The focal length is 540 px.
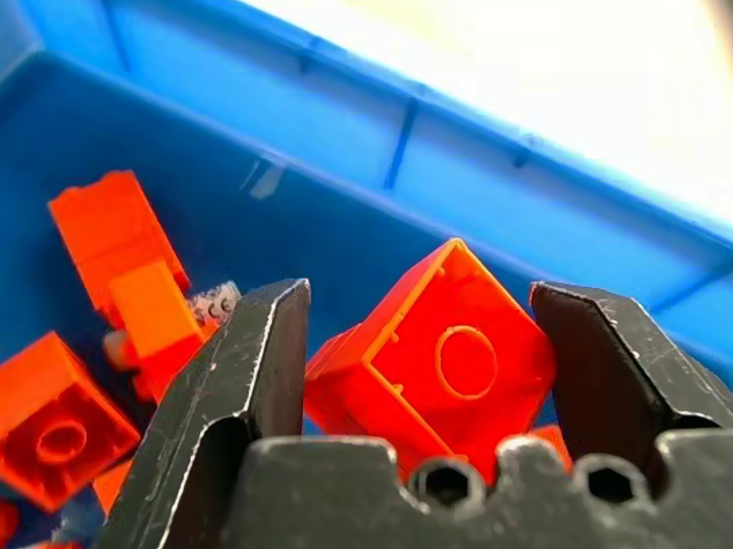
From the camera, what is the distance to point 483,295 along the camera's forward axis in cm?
10.7

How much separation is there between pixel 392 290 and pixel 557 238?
0.293 ft

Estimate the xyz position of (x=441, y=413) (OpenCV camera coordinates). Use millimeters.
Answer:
(14, 27, 101)

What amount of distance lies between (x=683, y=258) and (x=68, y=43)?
0.753 ft

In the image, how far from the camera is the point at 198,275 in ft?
0.616

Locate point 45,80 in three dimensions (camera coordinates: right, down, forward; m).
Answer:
(-0.122, -0.074, 0.206)

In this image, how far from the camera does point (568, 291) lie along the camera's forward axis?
9.5 centimetres

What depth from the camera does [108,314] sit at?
15.6cm

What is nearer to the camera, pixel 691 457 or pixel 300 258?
pixel 691 457

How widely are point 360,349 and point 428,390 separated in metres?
0.015

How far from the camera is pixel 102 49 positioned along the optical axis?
0.196 metres

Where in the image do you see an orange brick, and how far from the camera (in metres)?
(430, 371), 0.102 metres

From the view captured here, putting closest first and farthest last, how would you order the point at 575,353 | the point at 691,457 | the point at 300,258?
the point at 691,457, the point at 575,353, the point at 300,258

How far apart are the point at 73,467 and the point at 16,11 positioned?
16.1cm

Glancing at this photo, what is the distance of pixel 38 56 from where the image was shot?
20.9cm

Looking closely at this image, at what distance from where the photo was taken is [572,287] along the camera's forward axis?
0.099 metres

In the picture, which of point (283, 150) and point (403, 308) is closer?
point (403, 308)

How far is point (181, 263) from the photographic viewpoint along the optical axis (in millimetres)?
189
